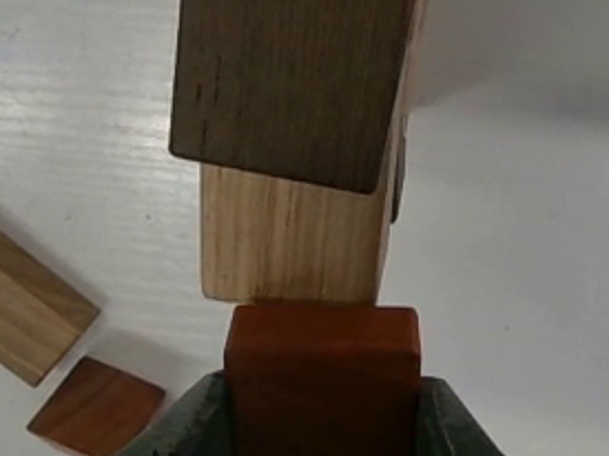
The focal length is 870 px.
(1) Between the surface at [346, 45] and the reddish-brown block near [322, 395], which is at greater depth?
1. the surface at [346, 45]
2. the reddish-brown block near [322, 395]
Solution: 2
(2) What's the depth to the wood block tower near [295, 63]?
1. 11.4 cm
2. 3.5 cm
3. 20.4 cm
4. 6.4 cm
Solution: 1
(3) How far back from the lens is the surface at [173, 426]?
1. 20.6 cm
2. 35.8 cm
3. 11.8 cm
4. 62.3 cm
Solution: 3
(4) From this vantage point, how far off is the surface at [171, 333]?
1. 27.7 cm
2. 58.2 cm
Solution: 1
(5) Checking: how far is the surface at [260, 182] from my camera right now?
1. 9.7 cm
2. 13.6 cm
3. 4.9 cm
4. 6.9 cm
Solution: 2
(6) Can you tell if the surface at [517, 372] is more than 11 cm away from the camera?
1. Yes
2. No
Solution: 1
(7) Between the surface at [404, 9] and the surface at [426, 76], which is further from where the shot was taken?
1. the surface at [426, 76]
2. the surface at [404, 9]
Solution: 1
